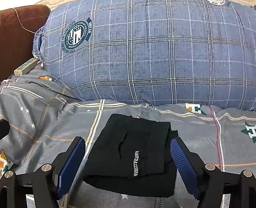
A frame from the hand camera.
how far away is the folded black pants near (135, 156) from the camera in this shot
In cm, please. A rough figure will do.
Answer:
29 centimeters
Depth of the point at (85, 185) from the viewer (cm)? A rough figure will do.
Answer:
27 centimeters
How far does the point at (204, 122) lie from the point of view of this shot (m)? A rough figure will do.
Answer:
0.41 meters
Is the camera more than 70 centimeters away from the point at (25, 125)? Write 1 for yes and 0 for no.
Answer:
0
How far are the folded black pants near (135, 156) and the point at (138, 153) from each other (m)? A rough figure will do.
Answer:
0.01 meters
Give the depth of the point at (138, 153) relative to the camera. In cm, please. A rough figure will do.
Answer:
29 centimeters
